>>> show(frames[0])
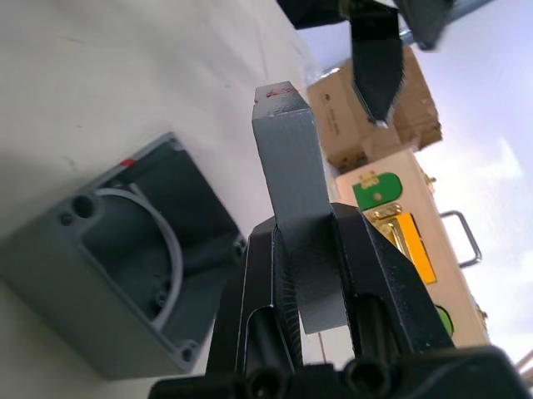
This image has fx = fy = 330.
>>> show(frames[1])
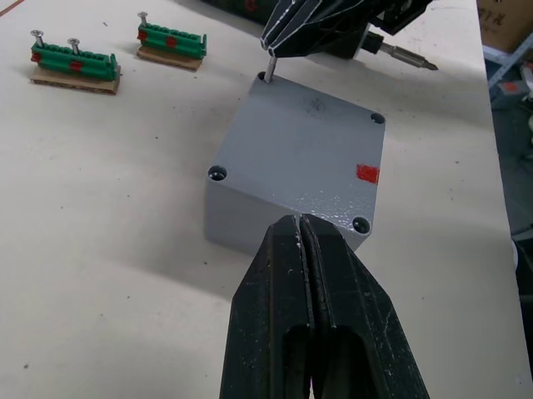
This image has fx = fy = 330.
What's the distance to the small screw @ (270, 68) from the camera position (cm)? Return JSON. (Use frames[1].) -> {"value_cm": 16}
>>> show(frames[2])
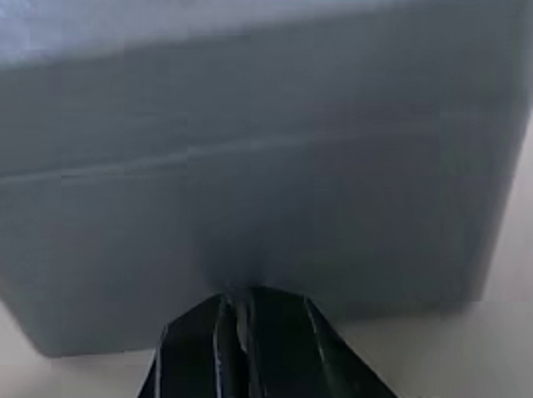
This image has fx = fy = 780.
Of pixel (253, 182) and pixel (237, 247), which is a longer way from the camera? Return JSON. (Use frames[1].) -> {"value": "pixel (237, 247)"}
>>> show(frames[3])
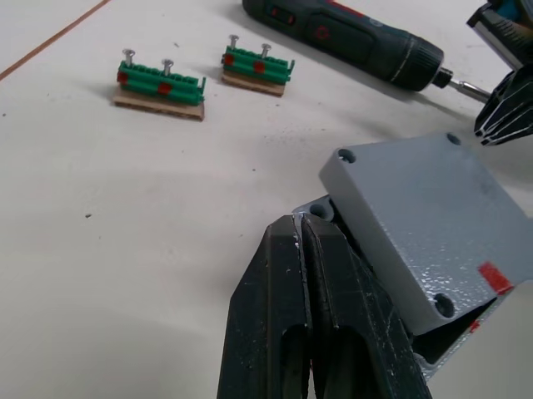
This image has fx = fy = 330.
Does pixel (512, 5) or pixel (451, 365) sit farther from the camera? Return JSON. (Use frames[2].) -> {"value": "pixel (451, 365)"}
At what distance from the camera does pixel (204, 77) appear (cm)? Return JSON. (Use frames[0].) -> {"value_cm": 25}
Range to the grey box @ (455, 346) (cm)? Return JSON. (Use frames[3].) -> {"value_cm": 10}
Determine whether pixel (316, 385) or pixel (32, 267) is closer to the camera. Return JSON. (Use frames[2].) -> {"value": "pixel (316, 385)"}
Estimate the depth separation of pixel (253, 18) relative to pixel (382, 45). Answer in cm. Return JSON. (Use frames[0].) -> {"value_cm": 23}
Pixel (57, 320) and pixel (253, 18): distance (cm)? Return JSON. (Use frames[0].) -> {"value_cm": 42}
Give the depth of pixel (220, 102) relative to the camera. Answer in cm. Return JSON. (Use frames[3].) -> {"value_cm": 20}
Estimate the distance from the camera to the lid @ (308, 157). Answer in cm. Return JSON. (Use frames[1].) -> {"value_cm": 14}
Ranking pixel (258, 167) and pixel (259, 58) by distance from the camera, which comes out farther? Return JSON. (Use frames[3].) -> {"value": "pixel (259, 58)"}
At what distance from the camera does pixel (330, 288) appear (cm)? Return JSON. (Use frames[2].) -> {"value_cm": 10}
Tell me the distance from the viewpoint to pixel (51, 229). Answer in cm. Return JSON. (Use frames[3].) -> {"value_cm": 13}
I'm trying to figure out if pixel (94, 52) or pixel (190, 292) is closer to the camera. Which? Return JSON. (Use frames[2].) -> {"value": "pixel (94, 52)"}
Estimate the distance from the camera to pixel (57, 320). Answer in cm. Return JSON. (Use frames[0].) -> {"value_cm": 10}
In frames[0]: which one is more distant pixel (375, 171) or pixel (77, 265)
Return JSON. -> {"value": "pixel (375, 171)"}
